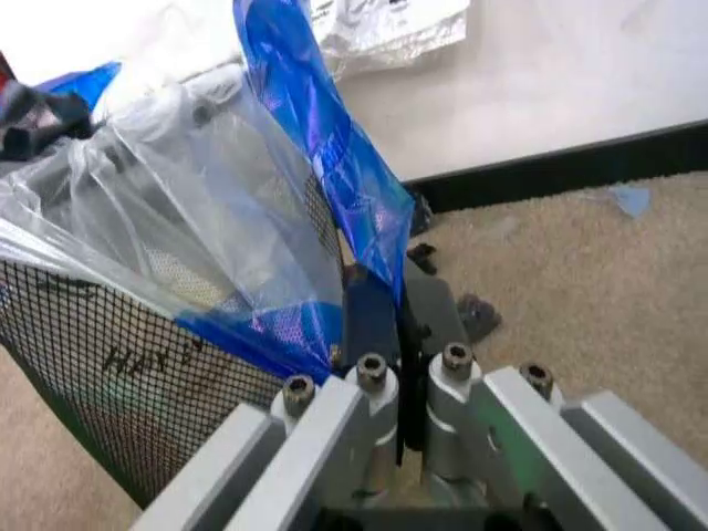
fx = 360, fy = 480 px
Prompt: Between the spot at column 663, row 242 and the spot at column 449, row 238, which is further from where the shot was taken?
[A] the spot at column 449, row 238
[B] the spot at column 663, row 242
Response: [A] the spot at column 449, row 238

Prompt: Is the spot at column 441, row 208 nearer the camera than the spot at column 667, row 373 is?
[A] No
[B] Yes
Response: [A] No

Prompt: Is the camera more than 1 m away from the spot at column 563, row 200?
[A] Yes
[B] No
Response: [B] No

Prompt: What's the camera depth reading for the spot at column 431, row 256?
[A] 0.756 m
[B] 0.371 m
[C] 0.529 m
[D] 1.079 m
Response: [C] 0.529 m

Prompt: Is distance camera to the spot at column 350, row 91 smaller than 0.3 m?
[A] No
[B] Yes
Response: [A] No

Prompt: Let me check the distance from the spot at column 563, row 200 to the spot at column 350, row 91.
[A] 0.337 m
[B] 0.862 m
[C] 1.379 m
[D] 0.539 m
Response: [A] 0.337 m

